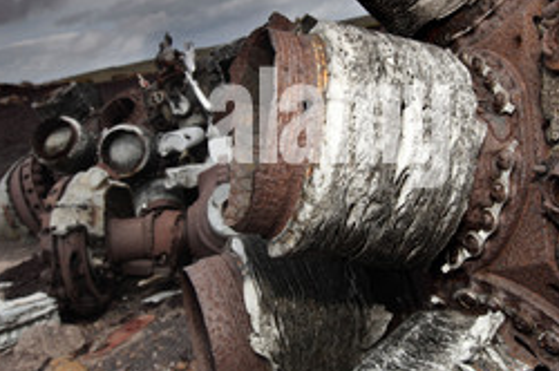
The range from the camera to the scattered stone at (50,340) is 43 inches.
